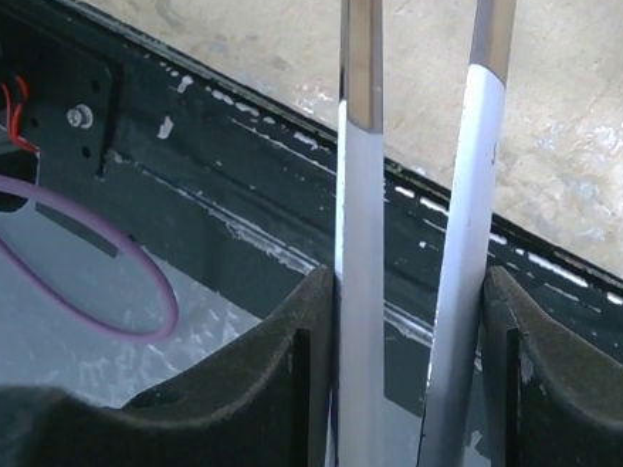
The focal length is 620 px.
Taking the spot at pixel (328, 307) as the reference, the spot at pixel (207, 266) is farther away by 9 inches.
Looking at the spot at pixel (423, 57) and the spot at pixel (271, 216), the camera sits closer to the spot at pixel (423, 57).
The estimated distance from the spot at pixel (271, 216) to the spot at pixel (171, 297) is 3 inches.
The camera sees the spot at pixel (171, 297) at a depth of 15 inches.
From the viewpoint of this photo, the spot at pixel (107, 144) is 14 inches away.
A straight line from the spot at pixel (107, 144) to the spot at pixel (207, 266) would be 4 inches long.
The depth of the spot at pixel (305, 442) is 4 inches.
